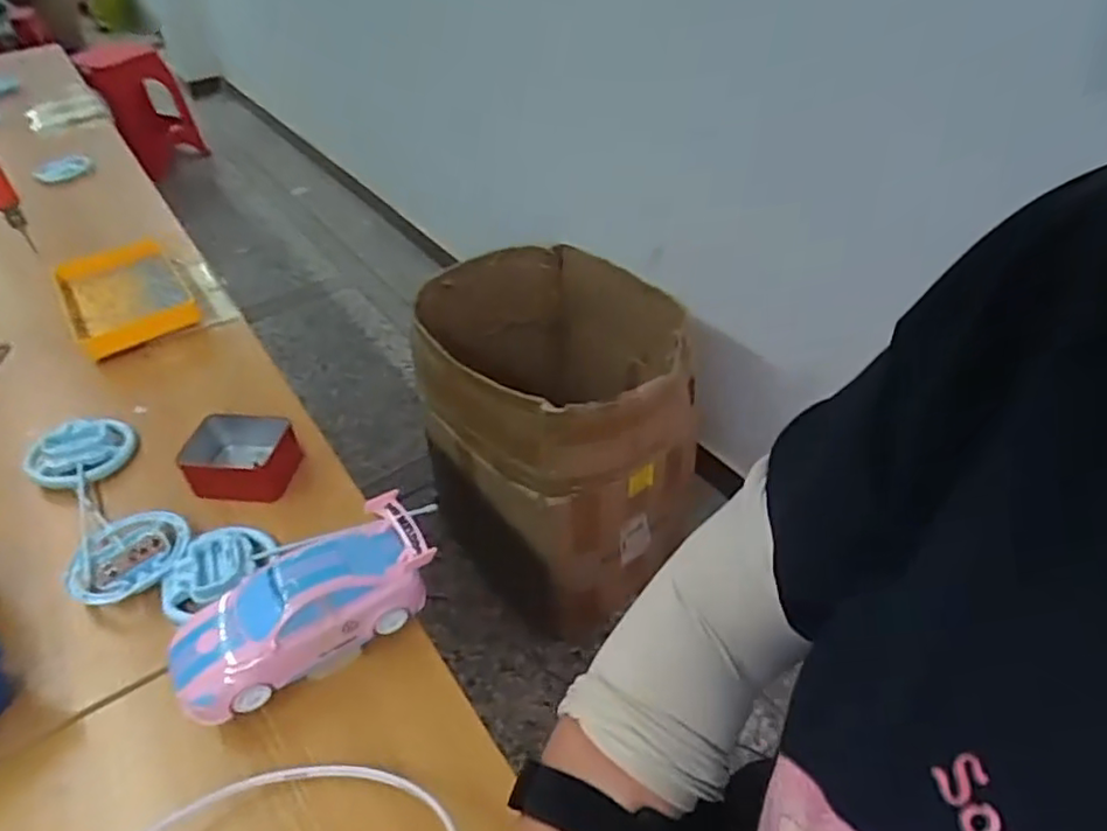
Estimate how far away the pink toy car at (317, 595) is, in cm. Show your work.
Endpoints: (174, 692), (434, 547)
Physical size ≈ 23.0 cm
Size in pixels = √((434 − 174)² + (692 − 547)²) = 298 px
Focal length ≈ 710 px
Depth = focal length × physical size / size in pixels = 710 × 23.0 / 298 = 54.8 cm
